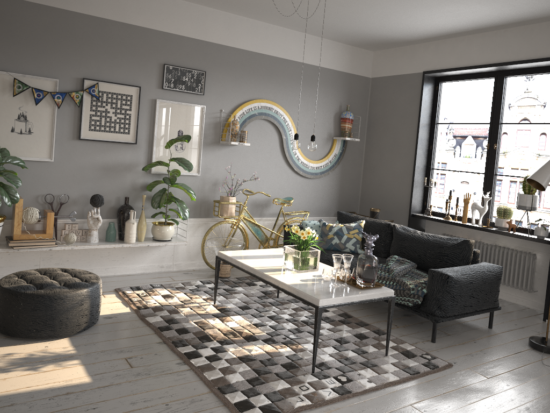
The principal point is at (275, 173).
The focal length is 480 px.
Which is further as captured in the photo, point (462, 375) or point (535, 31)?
point (535, 31)

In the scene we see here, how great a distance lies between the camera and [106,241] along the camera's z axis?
4792 millimetres

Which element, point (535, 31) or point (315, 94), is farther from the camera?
point (315, 94)

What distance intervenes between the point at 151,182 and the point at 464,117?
3964 cm

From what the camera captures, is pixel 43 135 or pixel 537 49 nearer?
pixel 43 135

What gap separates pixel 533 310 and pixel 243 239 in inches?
128

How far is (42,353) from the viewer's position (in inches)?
122

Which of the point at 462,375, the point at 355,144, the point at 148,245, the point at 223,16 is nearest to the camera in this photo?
the point at 462,375

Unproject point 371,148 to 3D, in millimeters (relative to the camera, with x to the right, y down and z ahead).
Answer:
(1381, -362, 6809)

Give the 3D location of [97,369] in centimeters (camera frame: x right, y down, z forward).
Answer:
(-111, 121, 296)

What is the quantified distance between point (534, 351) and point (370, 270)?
1.66m

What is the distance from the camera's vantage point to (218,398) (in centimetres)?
272

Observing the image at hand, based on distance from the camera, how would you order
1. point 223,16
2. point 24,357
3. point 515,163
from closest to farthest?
point 24,357 → point 223,16 → point 515,163

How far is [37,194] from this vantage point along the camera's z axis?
4558mm

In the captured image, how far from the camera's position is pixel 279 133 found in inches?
239

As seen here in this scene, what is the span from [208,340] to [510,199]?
38.2 metres

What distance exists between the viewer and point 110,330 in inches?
140

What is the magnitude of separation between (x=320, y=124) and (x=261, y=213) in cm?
146

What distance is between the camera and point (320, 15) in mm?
5327

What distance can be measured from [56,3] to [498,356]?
494 cm

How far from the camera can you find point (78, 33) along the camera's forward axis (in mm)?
4638

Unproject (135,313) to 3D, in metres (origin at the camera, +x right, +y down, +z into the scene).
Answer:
(-1.16, 1.16, 3.95)

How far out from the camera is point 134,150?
504 centimetres
